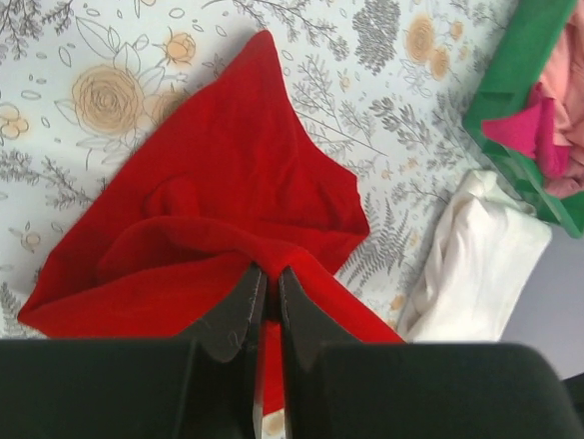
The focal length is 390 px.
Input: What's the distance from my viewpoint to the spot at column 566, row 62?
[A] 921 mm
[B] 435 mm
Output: B
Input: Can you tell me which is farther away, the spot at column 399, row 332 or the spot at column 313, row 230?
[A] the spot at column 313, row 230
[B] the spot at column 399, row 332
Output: B
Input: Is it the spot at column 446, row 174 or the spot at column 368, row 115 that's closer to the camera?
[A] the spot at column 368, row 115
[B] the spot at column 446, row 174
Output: A
